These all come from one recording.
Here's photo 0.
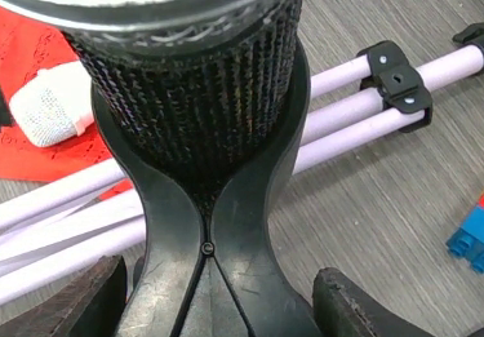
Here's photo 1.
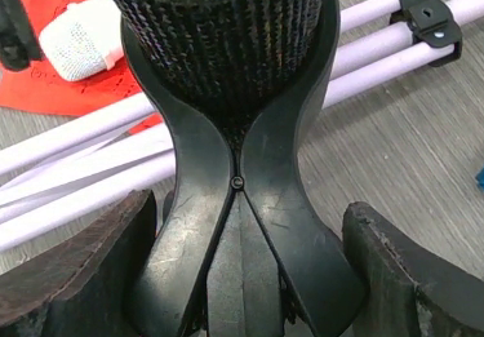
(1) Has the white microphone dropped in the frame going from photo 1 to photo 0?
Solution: yes
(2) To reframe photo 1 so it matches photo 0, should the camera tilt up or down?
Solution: up
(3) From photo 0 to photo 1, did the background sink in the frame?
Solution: no
